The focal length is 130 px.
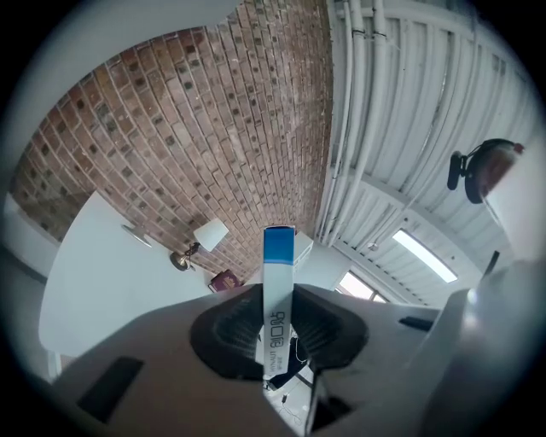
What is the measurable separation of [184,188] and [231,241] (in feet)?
1.982

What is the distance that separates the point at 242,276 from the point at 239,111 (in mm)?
1662

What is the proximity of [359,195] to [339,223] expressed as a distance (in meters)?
0.550

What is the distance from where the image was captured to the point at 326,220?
7.646 ft

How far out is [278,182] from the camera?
1072 mm

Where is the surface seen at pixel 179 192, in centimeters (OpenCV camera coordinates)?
(-48.9, -13.8, 57.0)

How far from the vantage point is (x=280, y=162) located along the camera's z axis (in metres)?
0.956

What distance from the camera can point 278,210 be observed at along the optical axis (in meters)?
1.308

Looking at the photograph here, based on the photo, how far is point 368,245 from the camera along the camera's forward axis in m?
1.705

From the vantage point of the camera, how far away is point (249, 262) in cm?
147.5

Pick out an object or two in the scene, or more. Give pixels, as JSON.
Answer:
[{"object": "packet", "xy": [279, 282]}]

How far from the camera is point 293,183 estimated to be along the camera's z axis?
1.226 m

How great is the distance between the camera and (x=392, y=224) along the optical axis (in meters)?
1.586

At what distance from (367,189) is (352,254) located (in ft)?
5.823

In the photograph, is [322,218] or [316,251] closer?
[322,218]

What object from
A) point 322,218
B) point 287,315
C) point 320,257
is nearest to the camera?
point 287,315

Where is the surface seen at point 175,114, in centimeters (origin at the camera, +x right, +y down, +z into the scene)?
(-41.2, -43.5, 36.6)

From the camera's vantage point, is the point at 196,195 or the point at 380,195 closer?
the point at 196,195
